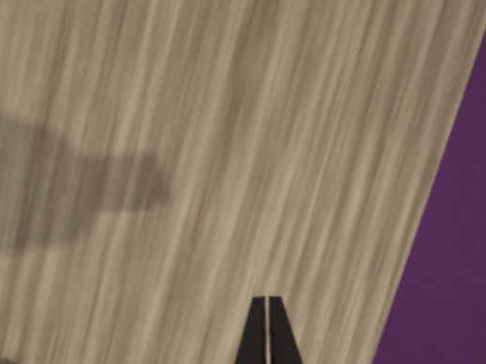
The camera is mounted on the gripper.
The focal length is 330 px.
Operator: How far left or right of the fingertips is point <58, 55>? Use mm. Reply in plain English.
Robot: 108 millimetres left to line up with point <58, 55>.
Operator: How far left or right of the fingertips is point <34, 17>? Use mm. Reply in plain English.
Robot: 119 millimetres left to line up with point <34, 17>.
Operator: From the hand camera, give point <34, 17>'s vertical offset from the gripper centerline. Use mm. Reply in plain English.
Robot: 107 millimetres up relative to the gripper axis.
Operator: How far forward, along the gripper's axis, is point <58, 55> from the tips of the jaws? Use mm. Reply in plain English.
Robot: Approximately 96 millimetres.
